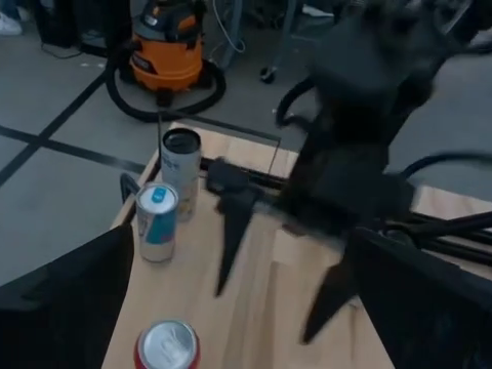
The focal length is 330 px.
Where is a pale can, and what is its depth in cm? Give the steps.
Position in the image: (180, 139)
Edge pixels: (162, 174), (198, 174)
Size in pixels = 198 − 162 = 36 px
Actual size ≈ 5.1 cm
Depth = focal length × actual size / size in pixels = 330 × 5.1 / 36 = 46.7 cm
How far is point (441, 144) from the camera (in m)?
2.209
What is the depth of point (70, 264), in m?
0.074
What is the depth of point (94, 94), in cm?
221.5
